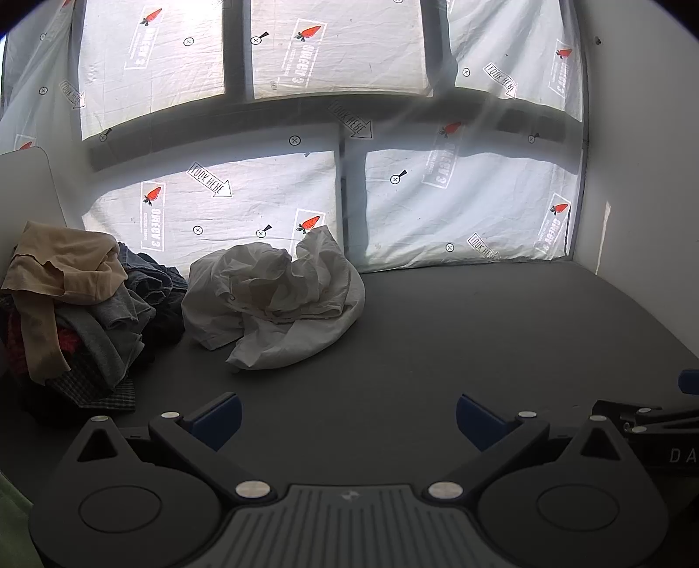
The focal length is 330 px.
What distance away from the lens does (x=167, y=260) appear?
0.894 meters

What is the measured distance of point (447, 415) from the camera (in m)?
0.484

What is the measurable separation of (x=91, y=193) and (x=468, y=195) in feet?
3.786

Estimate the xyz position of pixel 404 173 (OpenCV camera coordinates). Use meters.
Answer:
(0.153, -0.393, 0.832)

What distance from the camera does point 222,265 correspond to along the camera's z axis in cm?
66.6

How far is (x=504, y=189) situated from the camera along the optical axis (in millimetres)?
892

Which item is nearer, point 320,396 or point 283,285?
point 320,396

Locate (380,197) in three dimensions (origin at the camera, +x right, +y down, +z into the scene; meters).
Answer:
(0.087, -0.331, 0.864)

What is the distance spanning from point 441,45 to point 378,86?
23.8 centimetres

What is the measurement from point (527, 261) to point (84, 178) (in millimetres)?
1471

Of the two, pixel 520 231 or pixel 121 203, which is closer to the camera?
pixel 121 203

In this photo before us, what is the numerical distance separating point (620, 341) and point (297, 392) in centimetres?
75.4

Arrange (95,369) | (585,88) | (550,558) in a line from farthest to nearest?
(585,88)
(95,369)
(550,558)

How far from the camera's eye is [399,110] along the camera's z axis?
736 mm

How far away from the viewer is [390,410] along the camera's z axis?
50.3 centimetres

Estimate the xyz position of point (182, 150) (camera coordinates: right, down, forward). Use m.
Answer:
(-0.452, -0.451, 0.719)

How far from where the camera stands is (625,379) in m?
0.487

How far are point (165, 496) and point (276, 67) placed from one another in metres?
0.926

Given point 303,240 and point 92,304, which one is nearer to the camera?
point 92,304

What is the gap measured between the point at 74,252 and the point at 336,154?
2.220ft

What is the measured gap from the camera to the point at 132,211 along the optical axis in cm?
78.6

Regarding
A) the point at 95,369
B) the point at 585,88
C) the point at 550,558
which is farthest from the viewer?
the point at 585,88

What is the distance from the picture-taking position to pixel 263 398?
534 mm
